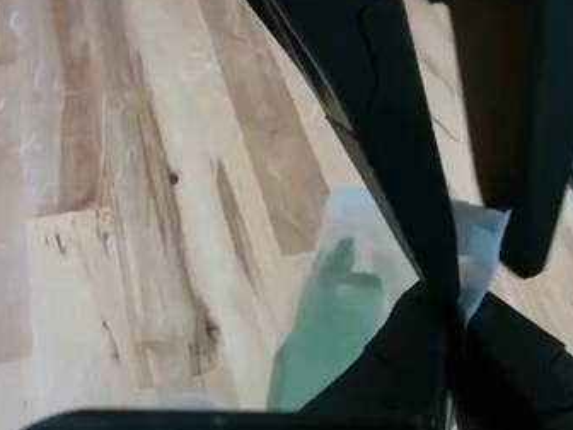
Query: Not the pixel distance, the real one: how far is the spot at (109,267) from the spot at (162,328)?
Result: 4.8 centimetres.
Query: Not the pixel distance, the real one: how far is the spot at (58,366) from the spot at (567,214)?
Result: 33.4 centimetres.
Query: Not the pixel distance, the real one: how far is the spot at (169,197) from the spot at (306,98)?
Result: 13.3 centimetres.
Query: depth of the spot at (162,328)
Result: 30.3 centimetres.
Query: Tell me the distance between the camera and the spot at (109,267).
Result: 32.2 centimetres.
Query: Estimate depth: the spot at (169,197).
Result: 35.3 centimetres.
